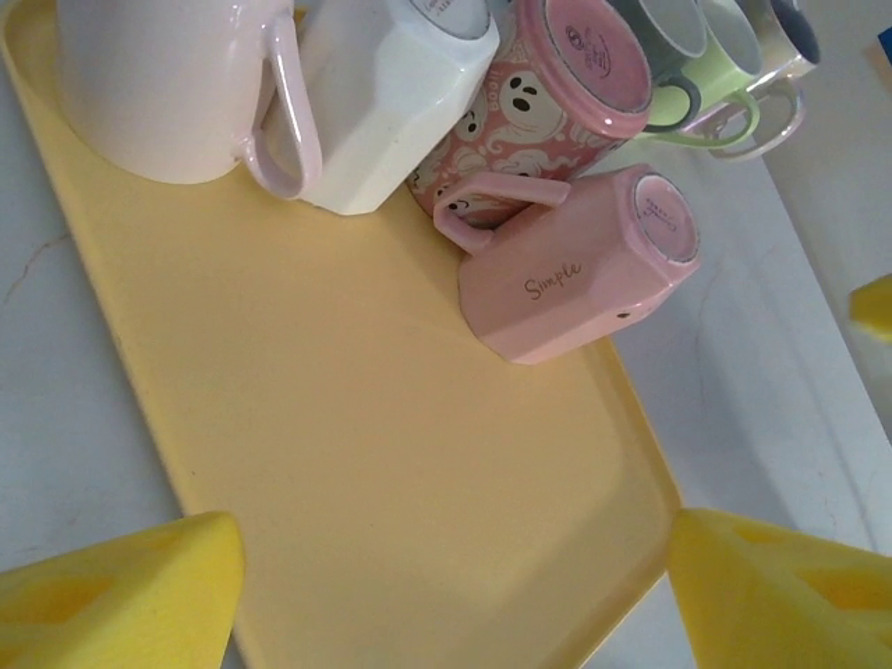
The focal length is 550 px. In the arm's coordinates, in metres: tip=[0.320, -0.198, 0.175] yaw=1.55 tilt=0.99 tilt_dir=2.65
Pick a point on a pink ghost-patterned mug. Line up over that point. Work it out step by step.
Pink ghost-patterned mug: pixel (565, 84)
Where the gripper would land: (235, 552)
Offset right in the image ≈ 0.084 m
Offset up in the image ≈ 0.186 m
Image right, in the arm's axes = (cos(yaw), sin(yaw)) = (cos(1.55), sin(1.55)) = (0.021, 1.000)
Image up, in the arm's axes = (-sin(yaw), cos(yaw)) = (-1.000, 0.021)
Move = offset right × image right + offset up × image up = 0.084 × (0.021, 1.000) + 0.186 × (-1.000, 0.021) = (-0.184, 0.088) m
Goal = tip + move = (0.320, -0.198) + (-0.184, 0.088) = (0.136, -0.110) m
Length of the move = √((-0.184)² + 0.088²) = 0.204 m
Already lined up (within 0.02 m)? 0.204 ≥ 0.02, so no
